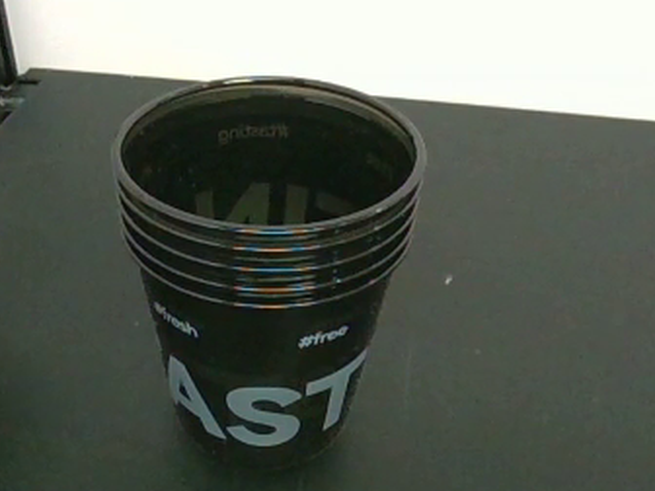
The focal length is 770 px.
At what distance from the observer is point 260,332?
210 millimetres

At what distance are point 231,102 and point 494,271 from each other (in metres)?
0.174

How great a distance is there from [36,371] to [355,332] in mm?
149

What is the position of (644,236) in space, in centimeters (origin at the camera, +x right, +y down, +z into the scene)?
(15.9, -0.4, 40.8)

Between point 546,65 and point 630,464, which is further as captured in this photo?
point 546,65

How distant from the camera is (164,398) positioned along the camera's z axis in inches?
11.54

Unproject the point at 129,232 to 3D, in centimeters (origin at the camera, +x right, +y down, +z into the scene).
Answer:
(-5.6, -0.4, 21.2)

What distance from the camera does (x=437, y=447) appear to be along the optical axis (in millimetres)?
285

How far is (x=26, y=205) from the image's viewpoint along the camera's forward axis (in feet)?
1.288

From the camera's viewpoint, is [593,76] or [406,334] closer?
[406,334]

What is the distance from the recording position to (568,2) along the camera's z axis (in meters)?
0.505

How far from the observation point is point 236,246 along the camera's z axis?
19.0 cm

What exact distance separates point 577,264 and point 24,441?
26.7 centimetres

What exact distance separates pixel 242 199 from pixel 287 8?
287 millimetres

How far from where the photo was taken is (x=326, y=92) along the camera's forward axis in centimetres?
25.4

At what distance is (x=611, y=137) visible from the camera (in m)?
0.499

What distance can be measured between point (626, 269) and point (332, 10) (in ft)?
0.848

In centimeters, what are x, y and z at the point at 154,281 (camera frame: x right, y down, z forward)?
(-4.9, 1.0, 21.3)

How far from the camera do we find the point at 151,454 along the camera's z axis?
270mm

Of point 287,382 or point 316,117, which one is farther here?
point 316,117

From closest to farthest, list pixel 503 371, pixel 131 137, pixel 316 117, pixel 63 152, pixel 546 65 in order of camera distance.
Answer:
1. pixel 131 137
2. pixel 316 117
3. pixel 503 371
4. pixel 63 152
5. pixel 546 65

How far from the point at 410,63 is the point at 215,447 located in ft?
1.160

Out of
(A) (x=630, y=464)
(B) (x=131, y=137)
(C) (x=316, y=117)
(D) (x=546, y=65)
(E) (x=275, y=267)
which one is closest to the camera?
(E) (x=275, y=267)
